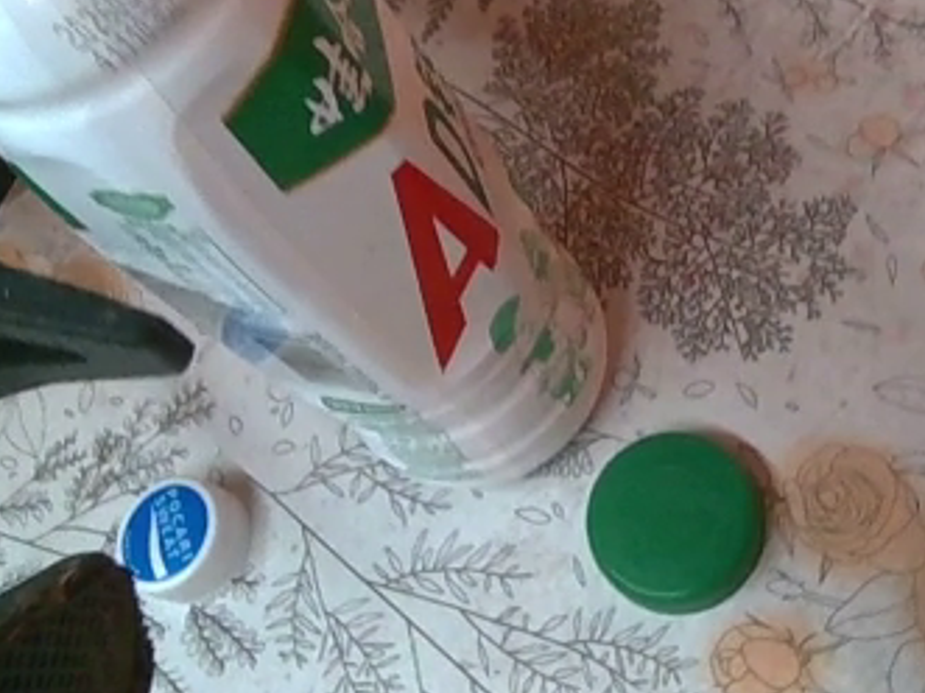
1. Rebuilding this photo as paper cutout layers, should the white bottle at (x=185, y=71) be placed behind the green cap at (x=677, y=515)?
no
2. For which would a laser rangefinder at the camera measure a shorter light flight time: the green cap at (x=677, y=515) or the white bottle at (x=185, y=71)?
the white bottle
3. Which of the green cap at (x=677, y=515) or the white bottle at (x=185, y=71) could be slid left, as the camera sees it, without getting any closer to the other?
the white bottle
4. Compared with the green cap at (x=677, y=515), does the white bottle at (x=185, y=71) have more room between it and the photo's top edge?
no
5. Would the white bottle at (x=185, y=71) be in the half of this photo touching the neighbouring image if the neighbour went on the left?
yes
